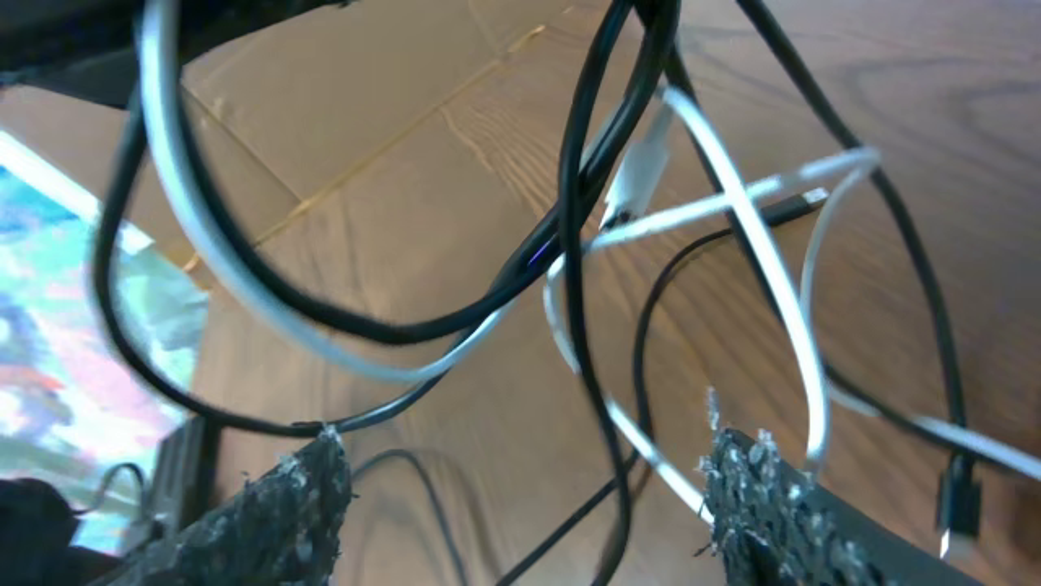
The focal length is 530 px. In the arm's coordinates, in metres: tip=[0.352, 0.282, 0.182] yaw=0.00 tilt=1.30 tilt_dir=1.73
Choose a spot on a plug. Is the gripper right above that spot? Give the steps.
Plug: at (960, 502)
Going straight down, the gripper lands: below the picture
Error right in the picture ~ 0.095 m
Error up in the picture ~ 0.048 m
Picture right, in the arm's axes = (cos(yaw), sin(yaw)) = (cos(0.00), sin(0.00)) = (1.000, 0.000)
Picture up, in the arm's axes = (-sin(yaw), cos(yaw)) = (0.000, 1.000)
Move = error right * picture right + error up * picture up = 0.095 * (1.000, 0.000) + 0.048 * (0.000, 1.000) = (0.095, 0.048) m
Goal = tip + move = (0.352, 0.282) + (0.095, 0.048) = (0.447, 0.330) m
Distance to move = sqrt(0.095**2 + 0.048**2) = 0.106 m
Lined up (within 0.02 m)? 0.106 >= 0.02, so no
